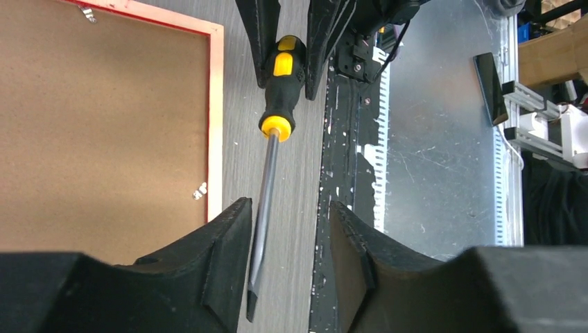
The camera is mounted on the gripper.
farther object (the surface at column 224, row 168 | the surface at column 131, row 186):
The surface at column 224, row 168.
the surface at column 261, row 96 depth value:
39.4 cm.
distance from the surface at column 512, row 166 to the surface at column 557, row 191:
37.0 cm.
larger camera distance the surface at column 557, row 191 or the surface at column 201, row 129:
The surface at column 557, row 191.
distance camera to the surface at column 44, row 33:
27.6 cm.
